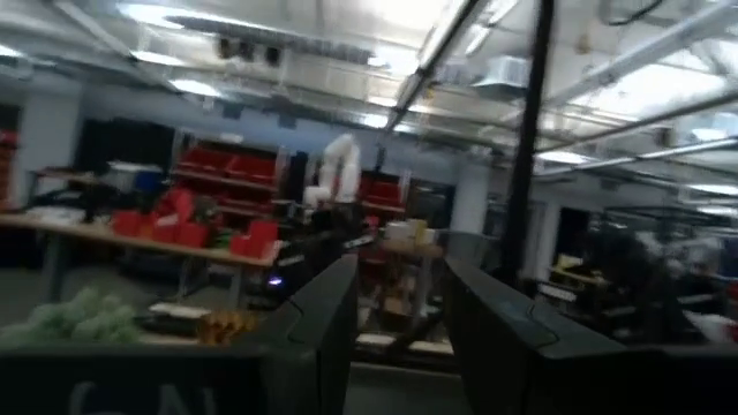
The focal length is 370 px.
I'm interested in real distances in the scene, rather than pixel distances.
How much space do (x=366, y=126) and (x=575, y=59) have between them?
2.48 m

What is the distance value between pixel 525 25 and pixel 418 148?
2.03 meters

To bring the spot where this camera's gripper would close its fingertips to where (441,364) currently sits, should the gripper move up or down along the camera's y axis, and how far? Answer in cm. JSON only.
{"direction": "down", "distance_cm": 29.8}

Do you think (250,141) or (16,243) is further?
(250,141)

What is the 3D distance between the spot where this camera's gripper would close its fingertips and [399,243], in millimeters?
2377

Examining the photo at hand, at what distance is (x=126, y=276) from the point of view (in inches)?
118.58

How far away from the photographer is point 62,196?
2.62 m

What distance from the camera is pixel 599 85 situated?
3.49 m

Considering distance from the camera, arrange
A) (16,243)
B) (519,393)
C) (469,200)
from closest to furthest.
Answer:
(519,393)
(16,243)
(469,200)

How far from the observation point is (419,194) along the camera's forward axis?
4.79m

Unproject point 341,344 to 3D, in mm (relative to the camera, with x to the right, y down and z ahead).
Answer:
(-6, 28, 77)

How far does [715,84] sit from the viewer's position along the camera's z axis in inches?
129.29

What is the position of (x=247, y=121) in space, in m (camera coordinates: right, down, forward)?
(-1.581, -1.134, 4.735)

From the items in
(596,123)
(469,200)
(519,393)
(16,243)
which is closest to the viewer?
(519,393)

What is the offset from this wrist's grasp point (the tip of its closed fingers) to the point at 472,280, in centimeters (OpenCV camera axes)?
(1.3, -0.3, -2.2)

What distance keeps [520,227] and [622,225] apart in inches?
182.84

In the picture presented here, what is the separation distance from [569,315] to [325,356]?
1.00 m

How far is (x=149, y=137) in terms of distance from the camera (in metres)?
4.49

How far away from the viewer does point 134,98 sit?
15.098 ft

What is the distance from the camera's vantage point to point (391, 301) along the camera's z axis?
3.50 metres

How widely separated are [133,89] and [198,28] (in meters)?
1.57

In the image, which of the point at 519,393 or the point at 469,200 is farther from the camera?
the point at 469,200

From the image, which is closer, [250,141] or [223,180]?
[223,180]

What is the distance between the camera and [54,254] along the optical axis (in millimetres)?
2534

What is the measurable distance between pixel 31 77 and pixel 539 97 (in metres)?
5.89

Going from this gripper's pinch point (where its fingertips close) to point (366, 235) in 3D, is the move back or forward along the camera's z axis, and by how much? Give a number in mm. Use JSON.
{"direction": "forward", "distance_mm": 526}

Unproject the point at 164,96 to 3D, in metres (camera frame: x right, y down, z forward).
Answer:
(-2.611, -1.443, 4.663)
